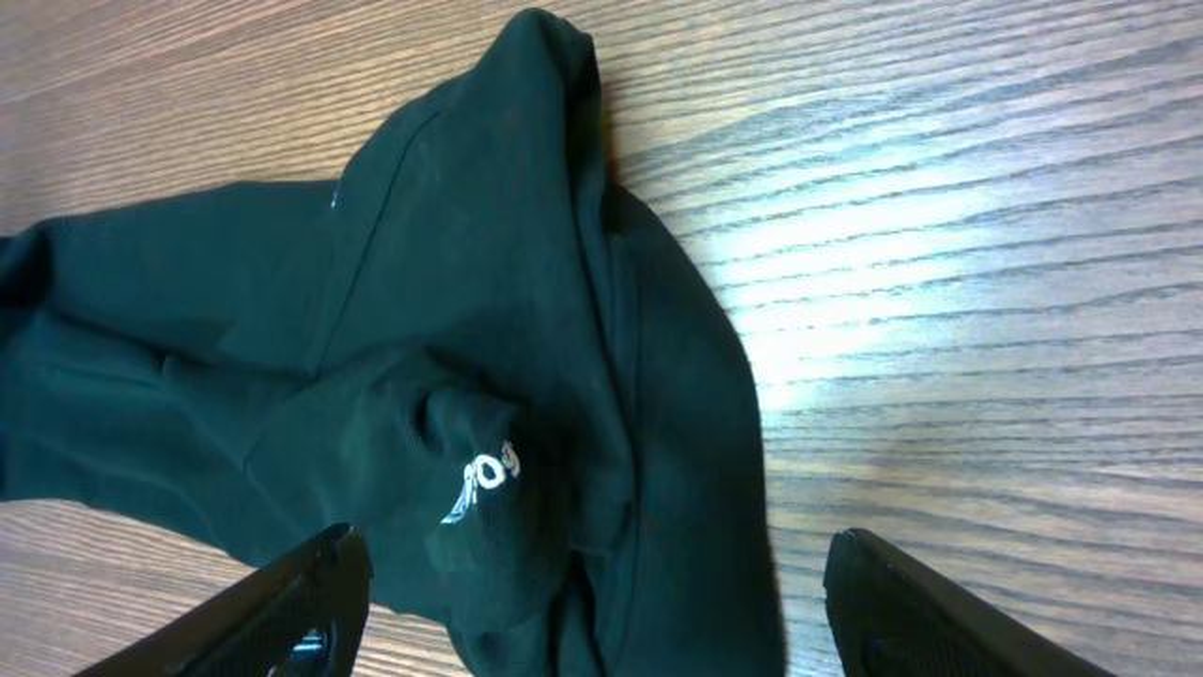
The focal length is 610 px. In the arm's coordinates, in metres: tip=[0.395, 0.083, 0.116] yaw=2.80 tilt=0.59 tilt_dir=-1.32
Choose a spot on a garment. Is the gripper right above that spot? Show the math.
Garment: at (410, 350)
Spot straight below the gripper: (717, 460)
Offset right in the image: about -0.110 m
Offset up in the image: about 0.035 m
Image right, in the arm's axes = (cos(yaw), sin(yaw)) = (cos(2.80), sin(2.80)) = (-0.942, 0.335)
Image up, in the arm's axes = (-sin(yaw), cos(yaw)) = (-0.335, -0.942)
Move = offset right * image right + offset up * image up = -0.110 * (-0.942, 0.335) + 0.035 * (-0.335, -0.942) = (0.092, -0.070) m
Target = tip + move = (0.395, 0.083) + (0.092, -0.070) = (0.487, 0.013) m
Length of the move = sqrt(0.092^2 + (-0.070)^2) = 0.116 m
Lined up (within 0.02 m)? 0.116 >= 0.02, so no
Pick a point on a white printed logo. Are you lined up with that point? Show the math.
White printed logo: at (485, 469)
Spot straight below the gripper: (717, 460)
Offset right in the image: about -0.055 m
Offset up in the image: about 0.002 m
Image right, in the arm's axes = (cos(yaw), sin(yaw)) = (cos(2.80), sin(2.80)) = (-0.942, 0.335)
Image up, in the arm's axes = (-sin(yaw), cos(yaw)) = (-0.335, -0.942)
Move = offset right * image right + offset up * image up = -0.055 * (-0.942, 0.335) + 0.002 * (-0.335, -0.942) = (0.051, -0.020) m
Target = tip + move = (0.395, 0.083) + (0.051, -0.020) = (0.446, 0.063) m
Length of the move = sqrt(0.051^2 + (-0.020)^2) = 0.055 m
Lined up (within 0.02 m)? 0.055 >= 0.02, so no
